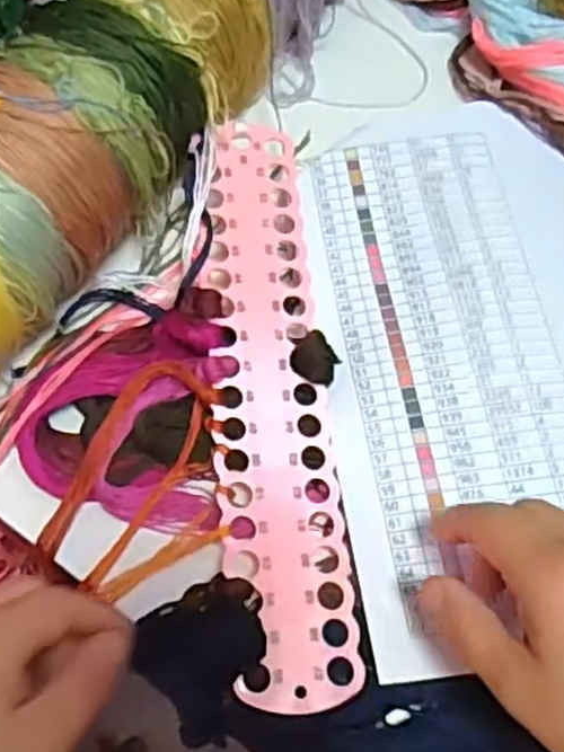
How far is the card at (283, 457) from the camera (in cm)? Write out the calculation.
Edges: (234, 124), (305, 716)
Actual span ≈ 28.8 cm
Span in the image = sqrt((305 - 234)^2 + (716 - 124)^2) = 596 px
Focal length ≈ 820 px
Depth = focal length * actual span / span in the image = 820 * 28.8 / 596 = 39.6 cm
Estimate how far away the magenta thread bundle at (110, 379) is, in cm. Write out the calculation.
Edges: (173, 312), (122, 520)
Actual span ≈ 10.3 cm
Span in the image = sqrt((173 - 122)^2 + (520 - 312)^2) = 214 px
Depth = focal length * actual span / span in the image = 820 * 10.3 / 214 = 39.5 cm
